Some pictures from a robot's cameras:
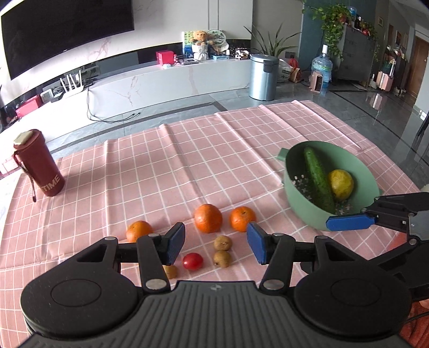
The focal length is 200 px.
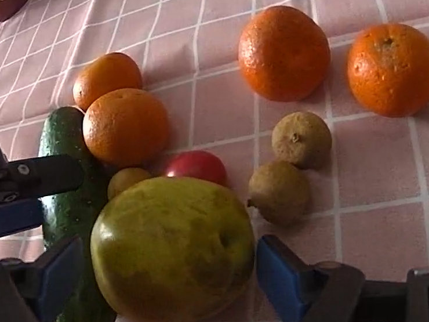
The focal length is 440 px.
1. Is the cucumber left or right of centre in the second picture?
left
